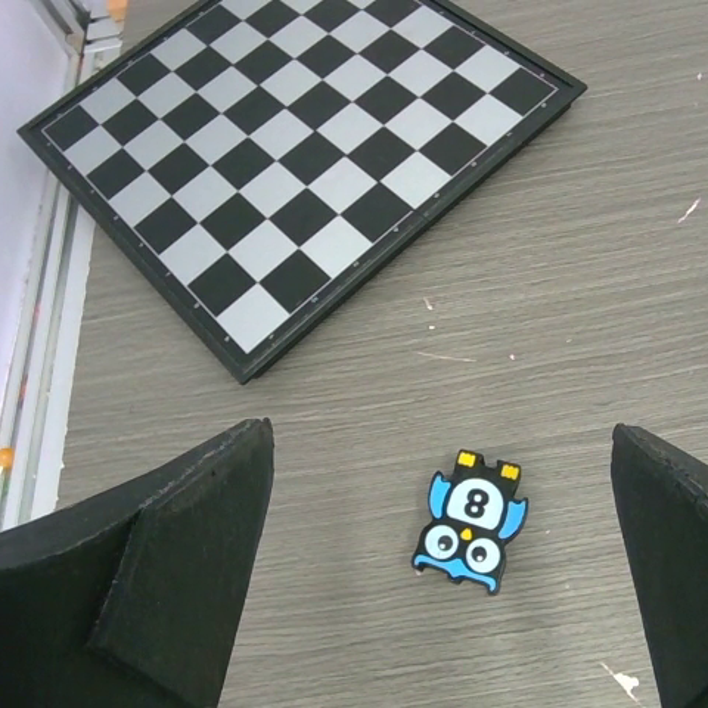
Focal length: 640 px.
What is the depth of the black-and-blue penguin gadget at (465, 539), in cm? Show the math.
True size ≈ 6.3 cm
Opposite edges: (453, 582), (488, 466)
Apparent size = √((488 − 453)² + (582 − 466)²) = 121 px
Distance from the camera = focal length × true size / apparent size = 640 × 6.3 / 121 = 33.3 cm
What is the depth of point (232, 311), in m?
0.40
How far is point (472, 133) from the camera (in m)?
0.44
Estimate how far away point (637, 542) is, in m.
0.13
